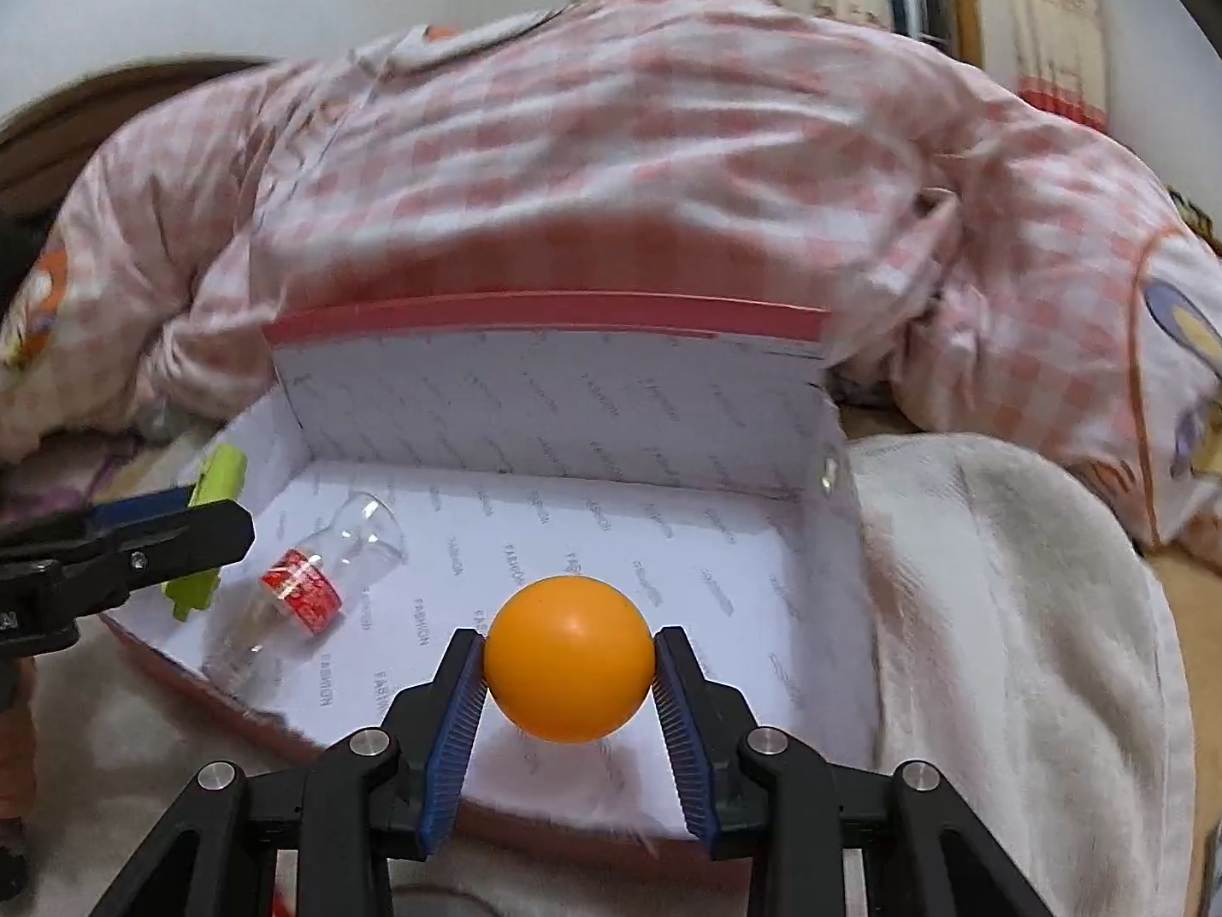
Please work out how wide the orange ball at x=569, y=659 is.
3.7 cm
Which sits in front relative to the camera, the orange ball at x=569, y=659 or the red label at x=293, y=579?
the orange ball
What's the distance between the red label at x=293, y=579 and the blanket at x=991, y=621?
26.7 cm
